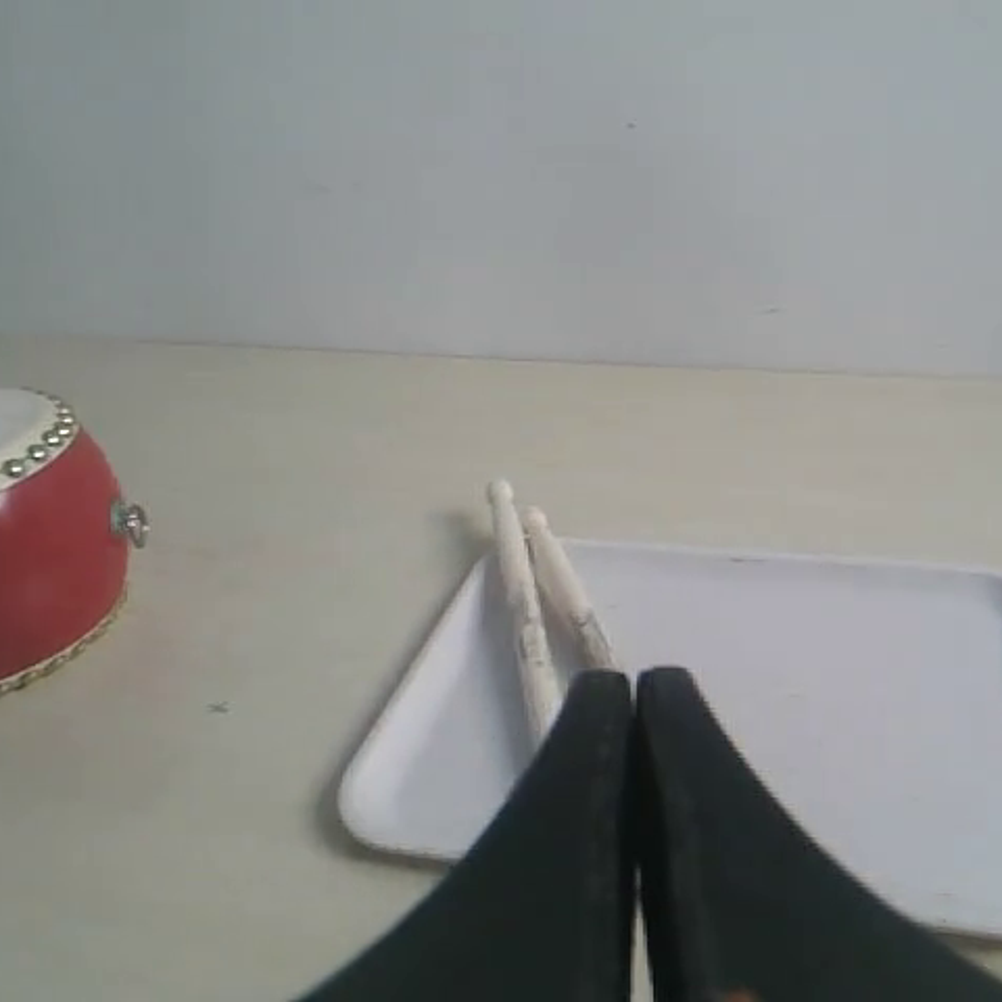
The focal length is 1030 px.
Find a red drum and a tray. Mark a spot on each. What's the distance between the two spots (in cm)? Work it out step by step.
Red drum: at (46, 527), depth ≈ 43.9 cm
Tray: at (896, 698), depth ≈ 41.2 cm
Offset across the image ≈ 35.9 cm
Depth offset = 43.9 - 41.2 = 2.7 cm
Distance = √(offset across the image² + depth offset²) = √(35.9² + 2.7²) = 36.0 cm
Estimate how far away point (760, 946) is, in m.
0.066
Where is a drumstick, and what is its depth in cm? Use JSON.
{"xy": [516, 564], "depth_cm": 49.1}
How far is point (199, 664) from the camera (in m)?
0.464
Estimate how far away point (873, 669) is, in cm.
42.9
